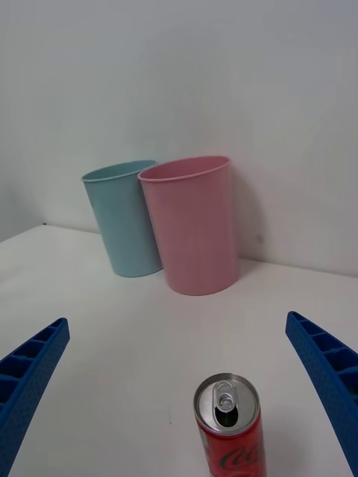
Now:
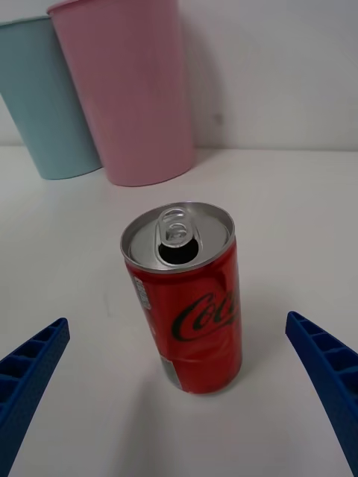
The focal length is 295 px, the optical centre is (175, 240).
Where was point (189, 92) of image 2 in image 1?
[237, 217]
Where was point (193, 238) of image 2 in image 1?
[235, 407]
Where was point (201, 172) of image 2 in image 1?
[244, 287]
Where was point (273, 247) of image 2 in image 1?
[297, 377]
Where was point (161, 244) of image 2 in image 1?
[216, 407]
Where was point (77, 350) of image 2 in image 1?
[149, 450]
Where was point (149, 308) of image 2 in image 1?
[207, 446]
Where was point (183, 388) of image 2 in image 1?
out of view
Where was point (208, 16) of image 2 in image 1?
[253, 170]
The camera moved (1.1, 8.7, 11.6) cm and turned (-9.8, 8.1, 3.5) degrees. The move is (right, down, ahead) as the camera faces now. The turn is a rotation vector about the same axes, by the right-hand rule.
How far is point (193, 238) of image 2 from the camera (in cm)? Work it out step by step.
Match in image 1: (235, 407)
Lens distortion: small
With the camera's turn undone = (235, 407) rotated by (9.8, -8.1, -3.5) degrees = (197, 341)
Shift in y = 341 - 238 = 103 px
Pixels from centre = 341 - 240 = 101 px
Depth = (focal length * move down - pixels from centre * move ahead) / shift = (295 * 8.7 - 101 * 11.6) / 103 = (2566.5 - 1171.6) / 103 = 1394.9 / 103 = 13.5 cm
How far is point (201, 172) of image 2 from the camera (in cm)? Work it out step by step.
Match in image 1: (244, 287)
Lens distortion: small
With the camera's turn undone = (244, 287) rotated by (9.8, -8.1, -3.5) degrees = (202, 233)
Shift in y = 233 - 172 = 61 px
Pixels from centre = 233 - 240 = -7 px
Depth = (focal length * move down - pixels from centre * move ahead) / shift = (295 * 8.7 - (-7) * 11.6) / 61 = (2566.5 - (-81.2)) / 61 = 2647.7 / 61 = 43.4 cm
